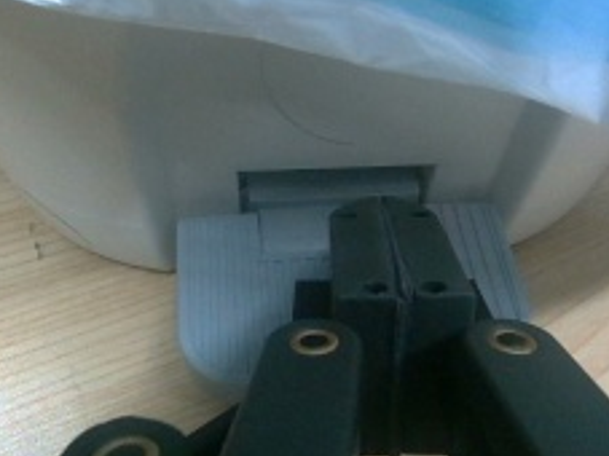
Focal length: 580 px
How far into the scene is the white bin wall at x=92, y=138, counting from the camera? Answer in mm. 99
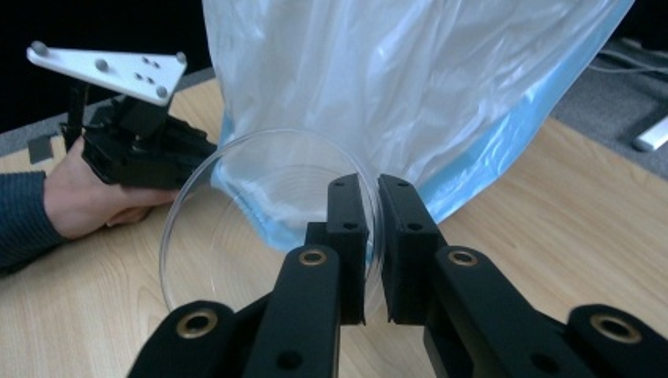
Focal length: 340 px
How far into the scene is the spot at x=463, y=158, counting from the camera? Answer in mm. 181
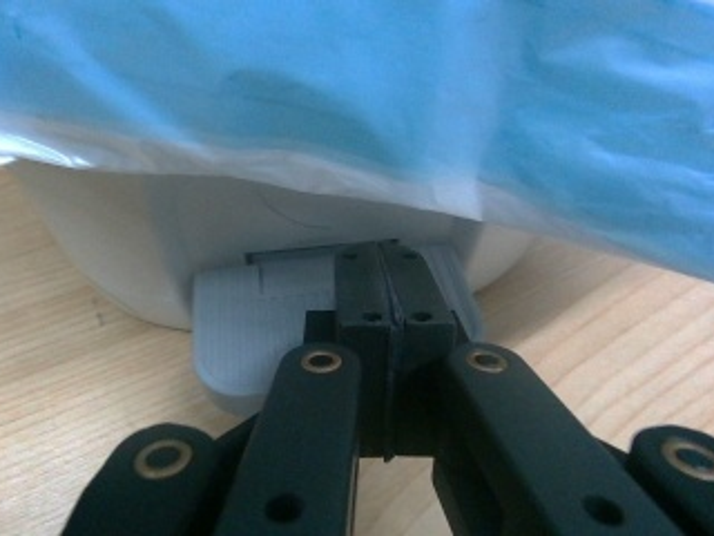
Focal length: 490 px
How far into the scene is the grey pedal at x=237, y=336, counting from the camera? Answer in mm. 92
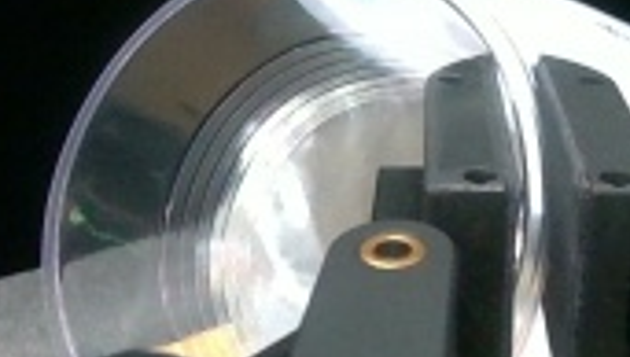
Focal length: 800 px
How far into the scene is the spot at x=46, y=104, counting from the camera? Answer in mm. 1325
